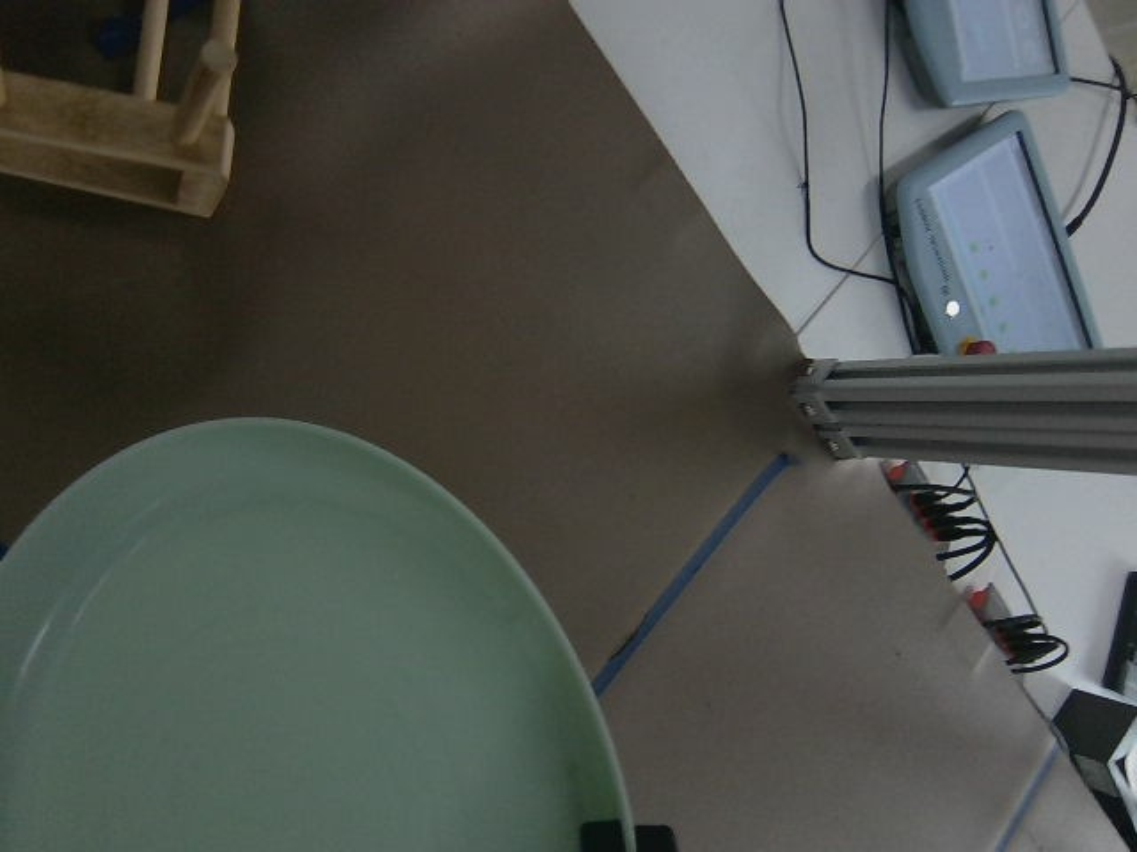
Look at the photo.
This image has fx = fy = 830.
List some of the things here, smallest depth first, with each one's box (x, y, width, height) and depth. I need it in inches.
1. wooden dish rack: [0, 0, 240, 217]; 11.6 in
2. gray tablet device: [902, 0, 167, 106]; 29.4 in
3. gray tablet device: [892, 112, 208, 243]; 30.5 in

